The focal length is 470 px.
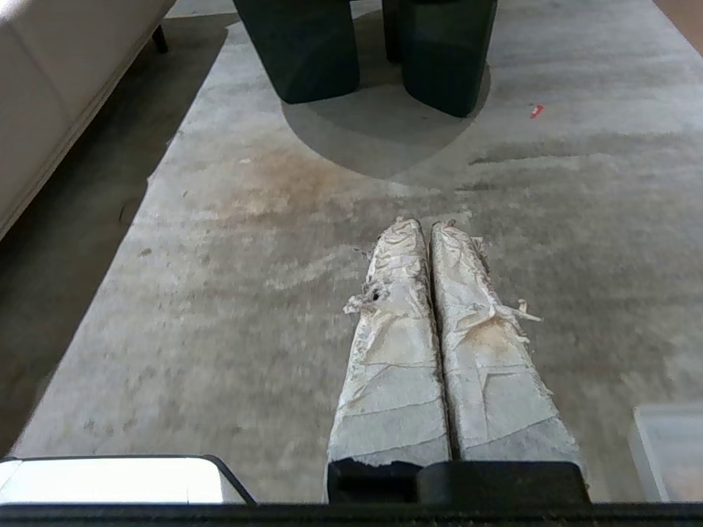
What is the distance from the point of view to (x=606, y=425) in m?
0.661

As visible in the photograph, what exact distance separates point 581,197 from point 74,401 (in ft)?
3.396

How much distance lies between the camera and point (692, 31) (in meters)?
1.355

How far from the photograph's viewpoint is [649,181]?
3.167 feet

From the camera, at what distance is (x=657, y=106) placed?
1.131m

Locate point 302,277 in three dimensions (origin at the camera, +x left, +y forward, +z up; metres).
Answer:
(0.094, 0.930, -0.027)

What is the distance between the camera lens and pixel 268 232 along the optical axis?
1.028 metres

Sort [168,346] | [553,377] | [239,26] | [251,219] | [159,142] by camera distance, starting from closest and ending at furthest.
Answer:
[553,377] → [168,346] → [251,219] → [159,142] → [239,26]

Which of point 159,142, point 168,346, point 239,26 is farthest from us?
point 239,26

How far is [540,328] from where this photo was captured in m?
0.779

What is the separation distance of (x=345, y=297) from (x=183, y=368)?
30.8 centimetres

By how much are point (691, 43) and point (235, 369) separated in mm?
1551

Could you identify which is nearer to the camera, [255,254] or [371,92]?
[255,254]

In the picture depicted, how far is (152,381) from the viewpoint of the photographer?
2.719 ft

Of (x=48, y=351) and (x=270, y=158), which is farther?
(x=270, y=158)

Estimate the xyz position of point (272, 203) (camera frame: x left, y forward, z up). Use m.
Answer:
(0.179, 1.087, 0.137)

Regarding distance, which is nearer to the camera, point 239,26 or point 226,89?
point 226,89

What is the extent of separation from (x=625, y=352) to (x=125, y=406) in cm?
82.7

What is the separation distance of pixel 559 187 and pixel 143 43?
1.230m

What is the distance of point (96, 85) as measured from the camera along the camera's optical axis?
1189mm

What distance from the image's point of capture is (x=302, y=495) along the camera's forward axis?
67.1 centimetres

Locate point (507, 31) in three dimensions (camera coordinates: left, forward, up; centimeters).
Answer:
(-50.8, 148.5, 75.3)

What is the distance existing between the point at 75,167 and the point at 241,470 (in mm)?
999
